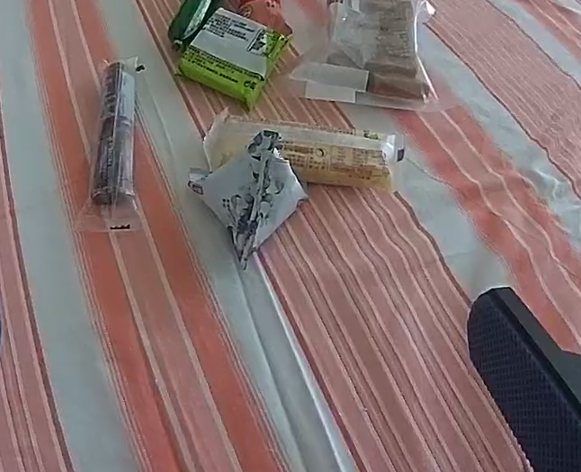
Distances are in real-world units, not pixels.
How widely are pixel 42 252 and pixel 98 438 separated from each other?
0.094m

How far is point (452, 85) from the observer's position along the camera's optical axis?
0.342m

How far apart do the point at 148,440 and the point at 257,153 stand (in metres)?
0.128

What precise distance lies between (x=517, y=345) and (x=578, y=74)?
35.2cm

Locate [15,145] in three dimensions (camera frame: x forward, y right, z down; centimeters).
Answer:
(27.6, -15.1, -4.6)

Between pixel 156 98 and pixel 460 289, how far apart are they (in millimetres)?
198

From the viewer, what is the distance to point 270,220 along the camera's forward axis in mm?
251

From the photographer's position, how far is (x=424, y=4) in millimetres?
370

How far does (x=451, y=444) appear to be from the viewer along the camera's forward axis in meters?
0.217

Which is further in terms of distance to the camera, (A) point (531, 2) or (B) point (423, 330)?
(A) point (531, 2)

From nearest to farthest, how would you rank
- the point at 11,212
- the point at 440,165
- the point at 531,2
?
the point at 11,212, the point at 440,165, the point at 531,2

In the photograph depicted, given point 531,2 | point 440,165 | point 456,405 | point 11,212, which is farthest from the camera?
point 531,2

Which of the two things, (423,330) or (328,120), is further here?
(328,120)

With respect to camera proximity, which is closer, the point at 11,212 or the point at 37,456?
the point at 37,456

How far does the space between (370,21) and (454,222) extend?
145 millimetres

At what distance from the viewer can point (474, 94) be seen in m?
0.341

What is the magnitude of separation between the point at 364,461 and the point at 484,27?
32.7 centimetres

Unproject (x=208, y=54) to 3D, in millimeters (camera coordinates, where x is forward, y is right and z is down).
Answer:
(311, -48, -106)

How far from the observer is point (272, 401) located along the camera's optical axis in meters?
0.221

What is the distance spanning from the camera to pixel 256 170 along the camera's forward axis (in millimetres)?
235

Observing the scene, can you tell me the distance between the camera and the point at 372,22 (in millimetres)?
335

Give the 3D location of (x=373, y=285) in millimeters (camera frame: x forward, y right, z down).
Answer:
(255, 38, 23)

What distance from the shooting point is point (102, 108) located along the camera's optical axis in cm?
28.1
